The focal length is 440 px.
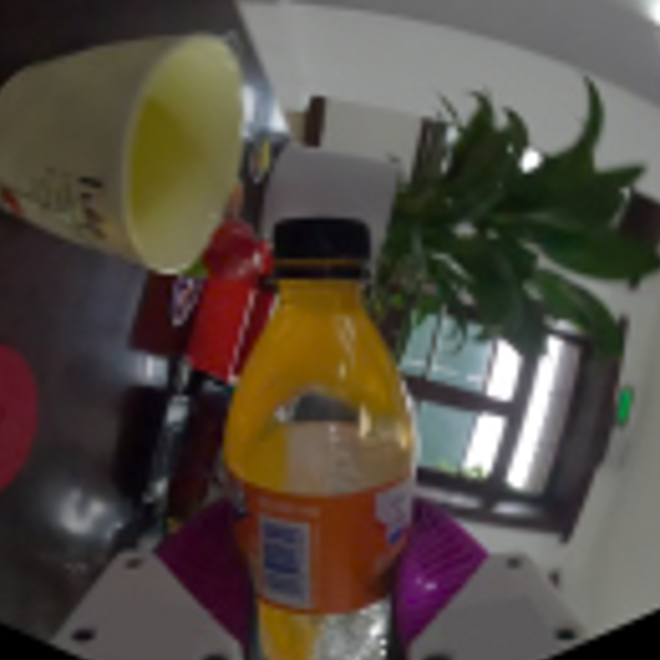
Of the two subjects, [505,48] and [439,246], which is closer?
[439,246]

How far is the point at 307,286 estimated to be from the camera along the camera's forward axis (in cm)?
10.7

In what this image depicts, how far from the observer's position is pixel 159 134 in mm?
186

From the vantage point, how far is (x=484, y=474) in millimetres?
3467

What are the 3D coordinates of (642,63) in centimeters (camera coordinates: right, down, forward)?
(91.1, -74.9, 83.8)

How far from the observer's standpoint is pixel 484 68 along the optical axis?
1001 mm

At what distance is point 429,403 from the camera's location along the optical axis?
11.657 feet

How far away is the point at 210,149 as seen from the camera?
0.19 meters

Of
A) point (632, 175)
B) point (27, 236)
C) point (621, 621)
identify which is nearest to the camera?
point (27, 236)

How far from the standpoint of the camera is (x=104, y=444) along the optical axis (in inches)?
11.93

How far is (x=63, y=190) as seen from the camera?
0.405 feet

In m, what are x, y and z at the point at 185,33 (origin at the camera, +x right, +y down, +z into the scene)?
(-0.100, -0.207, 0.247)

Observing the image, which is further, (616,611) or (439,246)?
(616,611)

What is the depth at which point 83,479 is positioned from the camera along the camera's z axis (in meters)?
0.28

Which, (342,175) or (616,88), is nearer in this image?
(342,175)

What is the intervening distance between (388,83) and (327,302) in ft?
4.39

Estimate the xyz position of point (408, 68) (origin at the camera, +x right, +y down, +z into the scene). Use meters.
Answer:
(0.232, -0.749, 1.105)

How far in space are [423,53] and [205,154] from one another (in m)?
1.10

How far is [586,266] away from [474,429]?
324.6cm

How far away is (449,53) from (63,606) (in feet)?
4.34

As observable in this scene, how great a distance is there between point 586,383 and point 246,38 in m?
3.84

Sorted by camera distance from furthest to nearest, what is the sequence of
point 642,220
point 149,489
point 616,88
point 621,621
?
point 642,220
point 621,621
point 616,88
point 149,489

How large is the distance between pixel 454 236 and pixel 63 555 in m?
0.52
